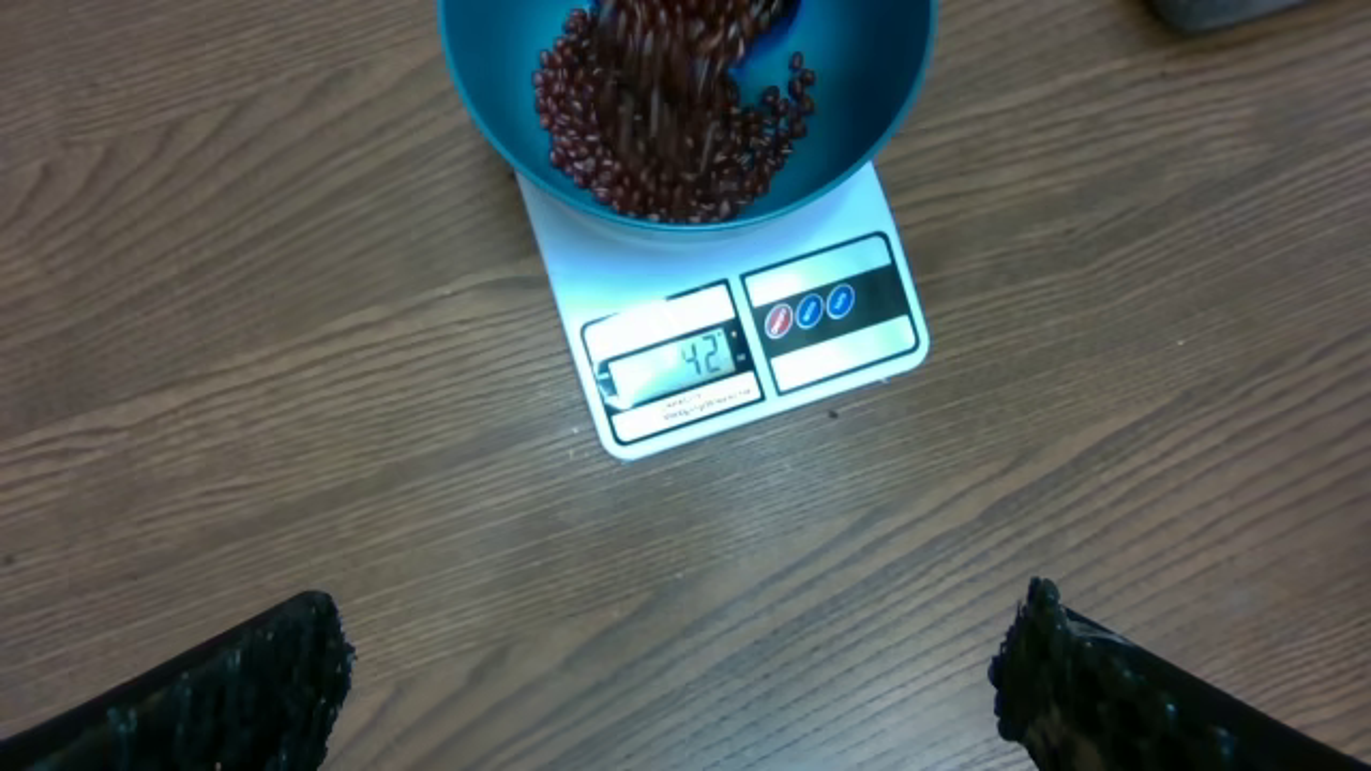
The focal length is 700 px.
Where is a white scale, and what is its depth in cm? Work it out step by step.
Pixel: (731, 322)
Endpoints: (564, 323), (891, 221)
Size in pixels = sqrt((891 - 564)^2 + (323 - 221)^2) = 343 px
Real size ≈ 15.0 cm
Depth = focal length * real size / size in pixels = 700 * 15.0 / 343 = 30.6 cm
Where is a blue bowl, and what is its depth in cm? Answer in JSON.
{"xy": [864, 39], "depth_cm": 27.2}
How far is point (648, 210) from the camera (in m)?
0.277
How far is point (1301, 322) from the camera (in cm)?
32.7
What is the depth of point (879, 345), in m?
0.307
